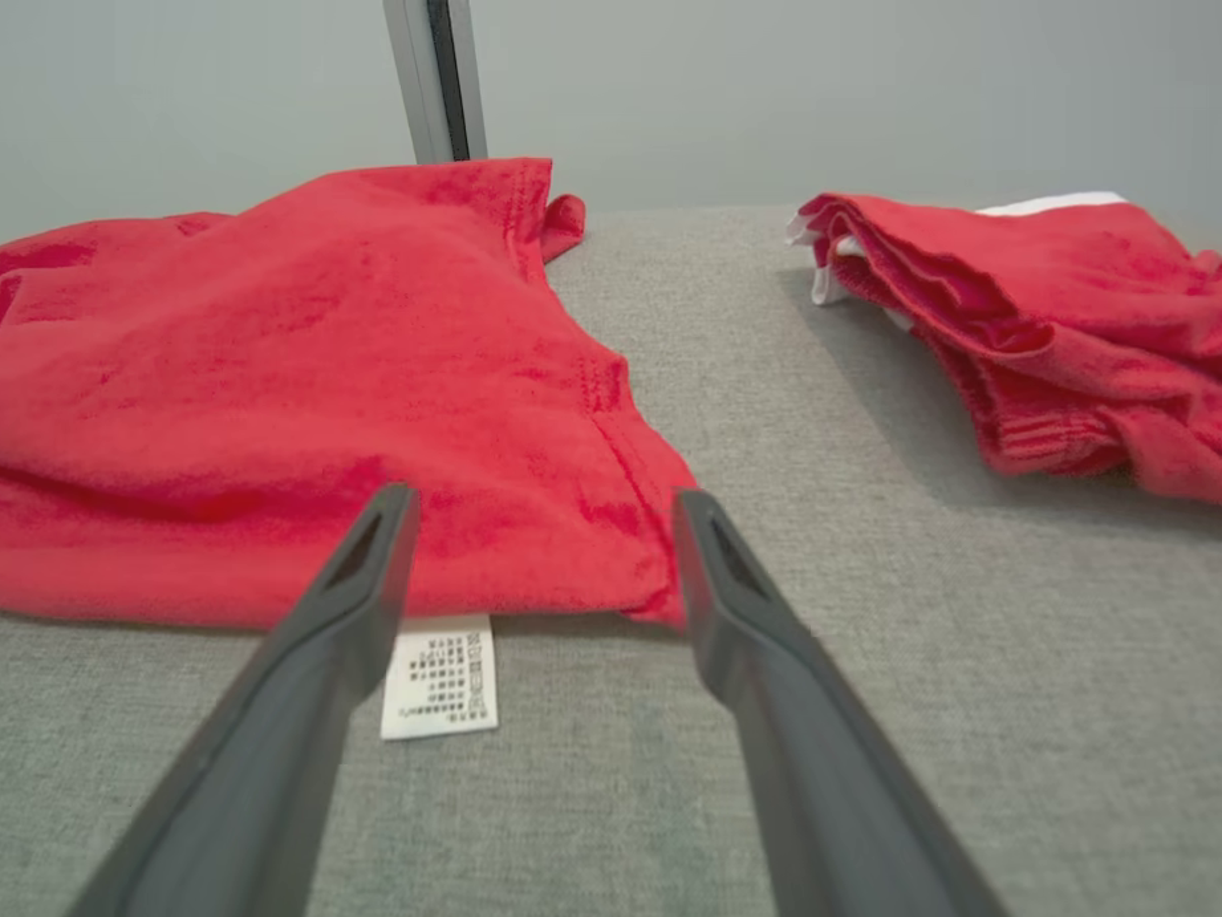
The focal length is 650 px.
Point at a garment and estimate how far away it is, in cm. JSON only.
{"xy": [93, 433], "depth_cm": 18.2}
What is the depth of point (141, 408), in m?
0.188
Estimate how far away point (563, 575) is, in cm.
15.1
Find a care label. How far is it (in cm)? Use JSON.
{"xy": [441, 674], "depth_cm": 14.9}
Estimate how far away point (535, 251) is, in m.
0.292
